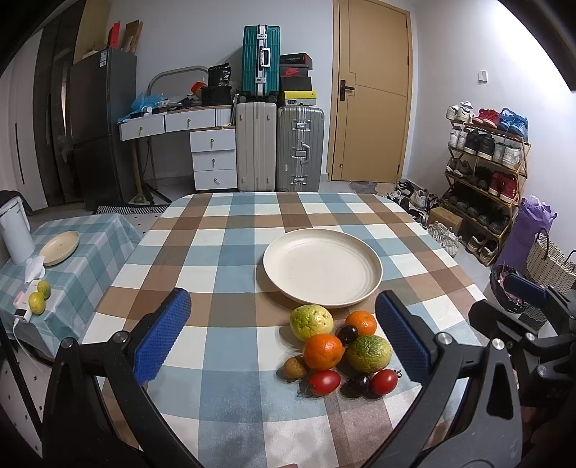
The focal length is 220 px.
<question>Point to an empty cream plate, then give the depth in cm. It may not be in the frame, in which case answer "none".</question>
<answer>(322, 266), 41cm</answer>
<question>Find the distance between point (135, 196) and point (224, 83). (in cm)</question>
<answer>151</answer>
